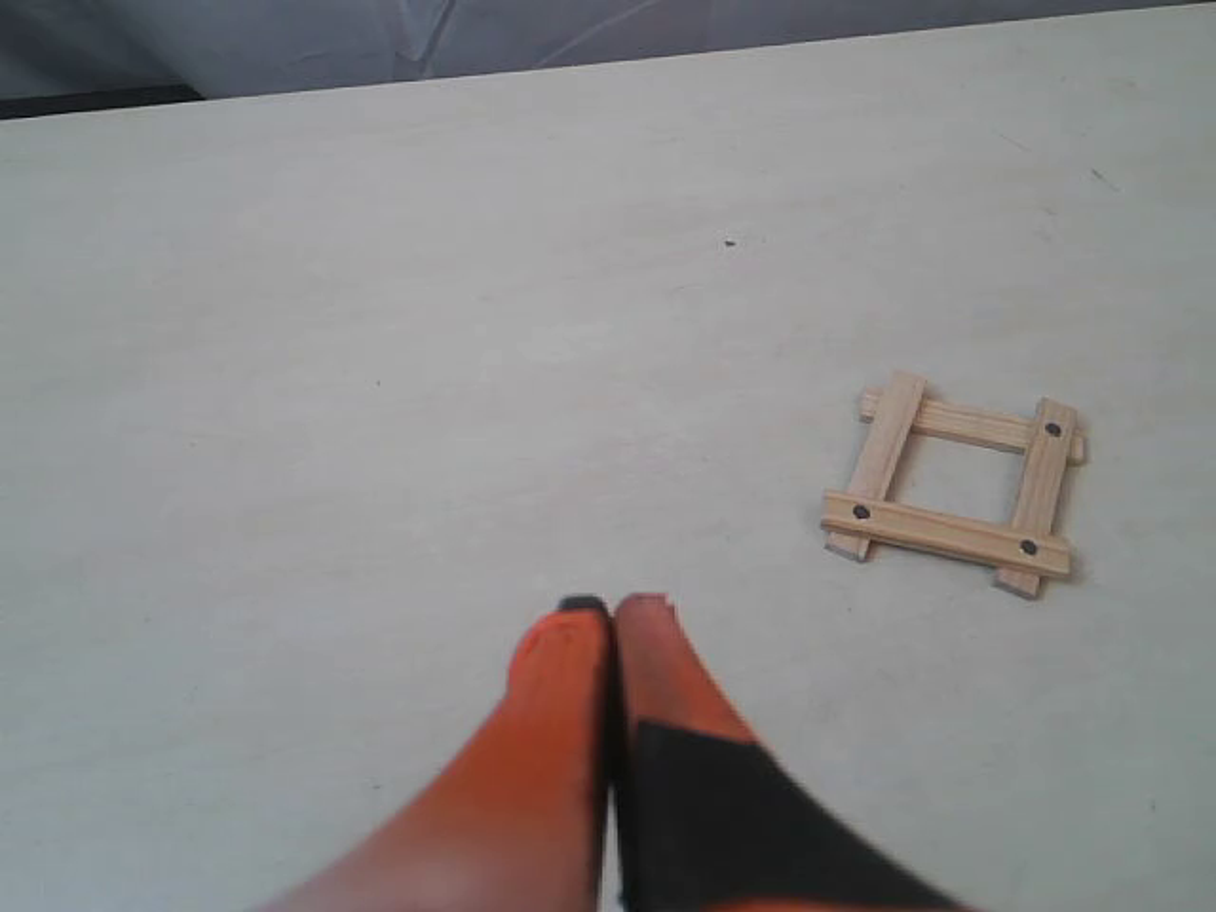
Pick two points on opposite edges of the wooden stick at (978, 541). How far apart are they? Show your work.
Actual size ≈ 11.0 cm
Edge pixels: (825, 509), (1069, 561)
Apparent size = sqrt((1069 - 825)^2 + (561 - 509)^2) = 249 px
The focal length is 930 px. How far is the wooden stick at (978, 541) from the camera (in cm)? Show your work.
Depth = focal length * actual size / apparent size = 930 * 11.0 / 249 = 41.1 cm
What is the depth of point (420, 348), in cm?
49.7
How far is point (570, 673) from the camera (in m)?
0.093
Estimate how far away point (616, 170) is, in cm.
59.7
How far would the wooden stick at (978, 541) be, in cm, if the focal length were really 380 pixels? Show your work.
Depth = focal length * actual size / apparent size = 380 * 11.0 / 249 = 16.8 cm
